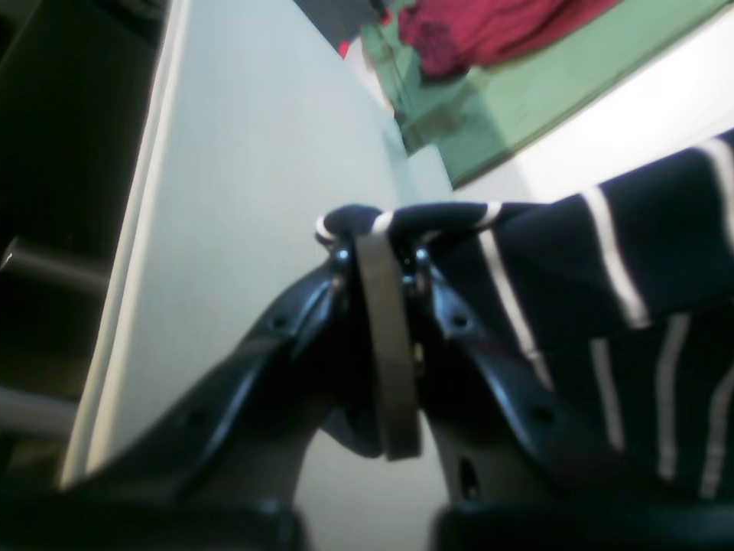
### the point at 507,125 further than 44 centimetres from cam
Yes

### What's the front-to-back distance from the point at 629,109 to the point at 495,174, relative to the camera? Tell me briefly.
Around 11.3 centimetres, I think.

### Need depth of the point at 167,195 from the camera. Tell me briefly.
24.2 centimetres or so.

### From the point at 629,109, how far is the point at 182,100? Answer in a sentence.
That's roughly 54.9 centimetres.

### Who is nearer to the camera, the point at 182,100 or the point at 266,328? Answer in a sentence.
The point at 266,328 is closest.

